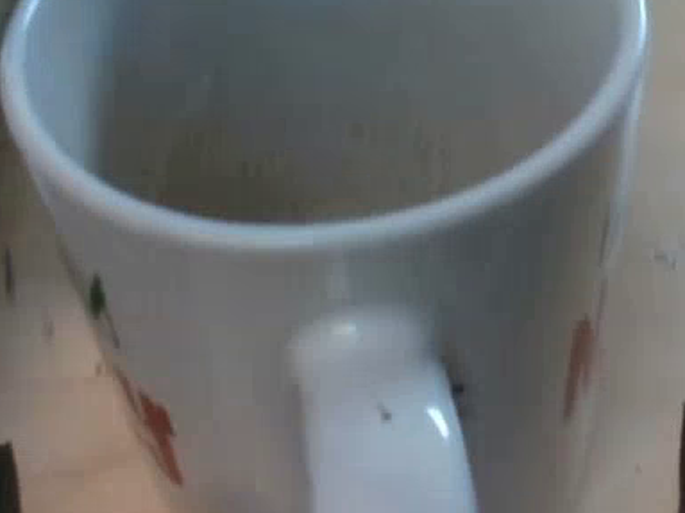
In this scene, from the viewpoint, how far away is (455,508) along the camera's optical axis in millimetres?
108

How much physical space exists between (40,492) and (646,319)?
0.405 ft

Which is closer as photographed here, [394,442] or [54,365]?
[394,442]

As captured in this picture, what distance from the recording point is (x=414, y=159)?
0.190 m

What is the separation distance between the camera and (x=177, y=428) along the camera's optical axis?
150 mm

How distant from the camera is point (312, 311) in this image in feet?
0.395

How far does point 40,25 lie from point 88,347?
98mm

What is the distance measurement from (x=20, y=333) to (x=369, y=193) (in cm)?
8.4

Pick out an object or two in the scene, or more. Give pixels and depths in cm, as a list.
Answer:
- mug [331,74]: 18.2 cm

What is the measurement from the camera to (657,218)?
9.47 inches

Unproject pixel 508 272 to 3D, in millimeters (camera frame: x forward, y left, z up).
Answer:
(125, -19, -2)

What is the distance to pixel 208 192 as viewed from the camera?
0.610 ft

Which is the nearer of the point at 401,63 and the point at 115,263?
the point at 115,263

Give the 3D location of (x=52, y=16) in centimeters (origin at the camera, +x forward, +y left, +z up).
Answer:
(14.6, 3.9, 3.2)

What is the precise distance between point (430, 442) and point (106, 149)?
0.071 meters

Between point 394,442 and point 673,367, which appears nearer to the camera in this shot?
point 394,442

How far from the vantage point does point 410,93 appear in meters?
0.182

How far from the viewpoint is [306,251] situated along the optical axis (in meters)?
0.115
